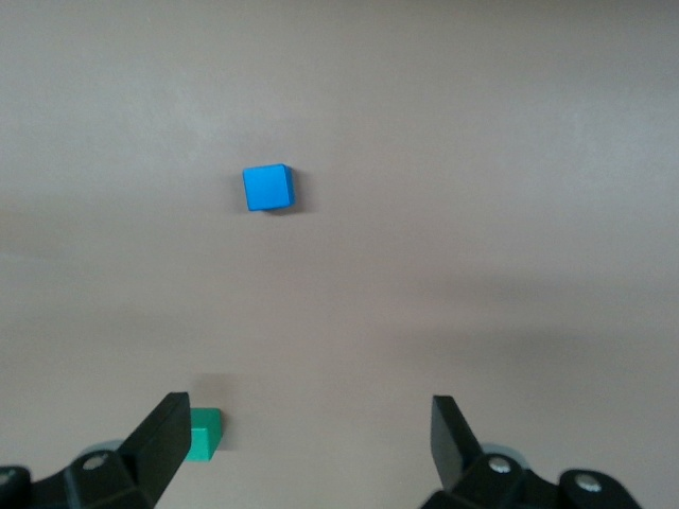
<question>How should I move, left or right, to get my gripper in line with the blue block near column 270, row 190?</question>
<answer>Left.</answer>
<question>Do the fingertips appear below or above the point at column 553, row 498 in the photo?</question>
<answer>Above.</answer>
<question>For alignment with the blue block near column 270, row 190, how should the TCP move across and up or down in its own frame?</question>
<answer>Left 0.069 metres, up 0.099 metres.</answer>
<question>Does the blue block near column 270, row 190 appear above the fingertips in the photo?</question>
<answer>Yes.</answer>
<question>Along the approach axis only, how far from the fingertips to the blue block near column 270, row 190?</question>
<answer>About 0.324 metres.</answer>
